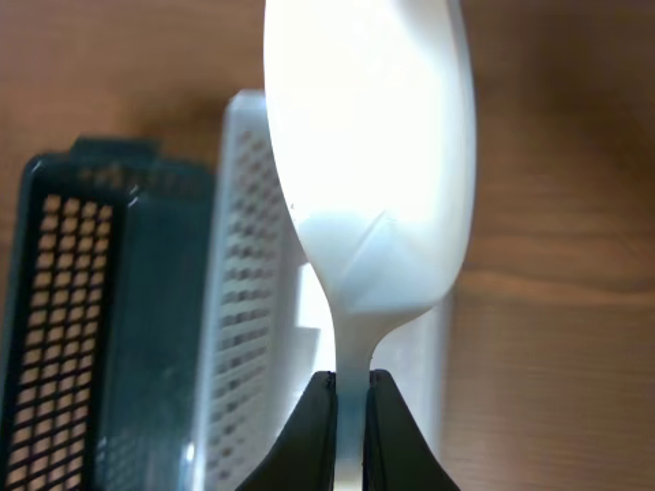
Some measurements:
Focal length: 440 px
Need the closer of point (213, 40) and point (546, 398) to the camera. Point (546, 398).
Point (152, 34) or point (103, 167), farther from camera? Point (152, 34).
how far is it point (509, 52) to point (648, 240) 158 mm.
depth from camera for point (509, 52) 303 mm.
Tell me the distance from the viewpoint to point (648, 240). 278 mm.
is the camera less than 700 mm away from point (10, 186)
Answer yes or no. Yes.
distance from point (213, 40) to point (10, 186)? 208 mm.
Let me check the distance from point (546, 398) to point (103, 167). 321 mm.
